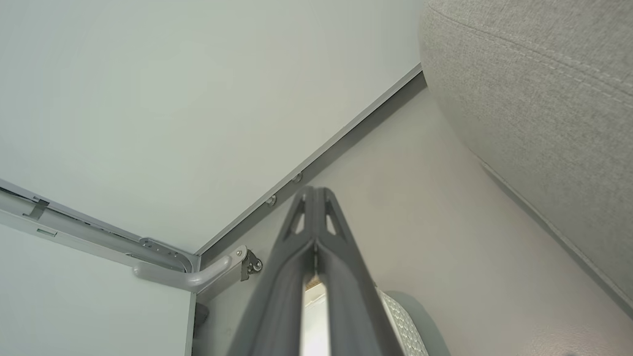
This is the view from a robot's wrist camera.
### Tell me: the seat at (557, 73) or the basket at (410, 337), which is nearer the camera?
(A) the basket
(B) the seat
(B) the seat

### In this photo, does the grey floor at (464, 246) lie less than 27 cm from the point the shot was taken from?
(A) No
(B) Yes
(A) No

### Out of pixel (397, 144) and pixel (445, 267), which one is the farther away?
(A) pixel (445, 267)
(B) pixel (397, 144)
(B) pixel (397, 144)

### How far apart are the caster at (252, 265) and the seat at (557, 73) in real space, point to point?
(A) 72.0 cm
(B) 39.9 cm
(A) 72.0 cm

